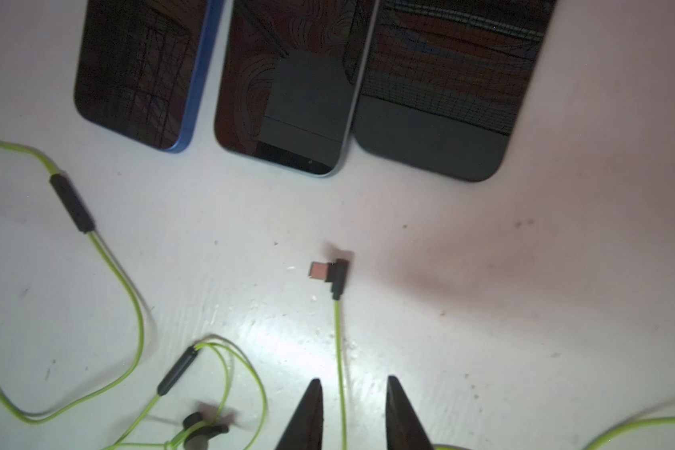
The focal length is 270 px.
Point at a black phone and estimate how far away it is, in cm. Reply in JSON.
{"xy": [453, 52], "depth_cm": 12.3}
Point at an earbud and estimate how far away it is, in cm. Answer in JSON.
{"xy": [197, 441], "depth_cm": 15.1}
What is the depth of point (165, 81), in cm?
14.4
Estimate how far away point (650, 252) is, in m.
0.124
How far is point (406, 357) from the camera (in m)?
0.145
